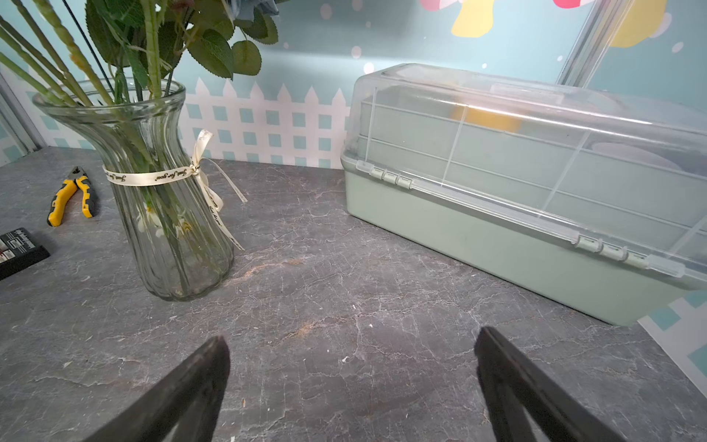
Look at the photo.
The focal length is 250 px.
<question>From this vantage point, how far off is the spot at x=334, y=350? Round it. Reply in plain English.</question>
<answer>From where the picture was taken, the spot at x=334, y=350 is about 27 cm away.</answer>
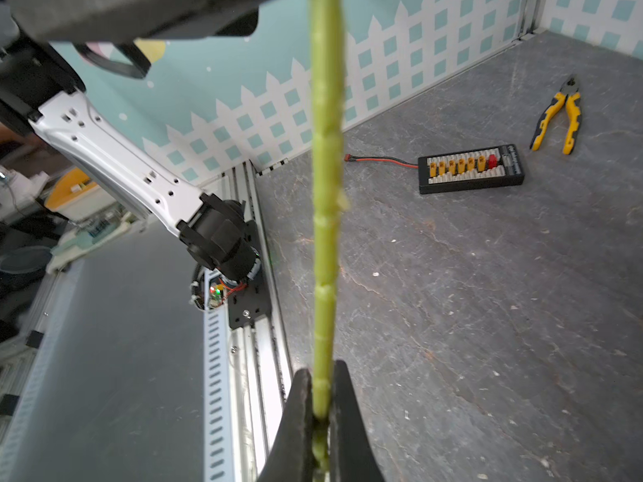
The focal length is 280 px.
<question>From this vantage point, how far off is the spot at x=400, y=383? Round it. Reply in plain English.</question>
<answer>From where the picture was taken, the spot at x=400, y=383 is about 33 cm away.</answer>
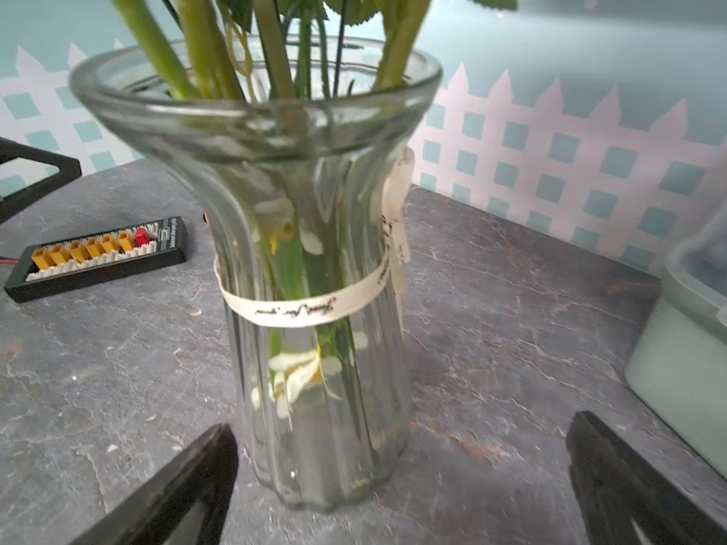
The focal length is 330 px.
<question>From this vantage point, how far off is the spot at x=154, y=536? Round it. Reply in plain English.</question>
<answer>From where the picture was taken, the spot at x=154, y=536 is about 8 cm away.</answer>
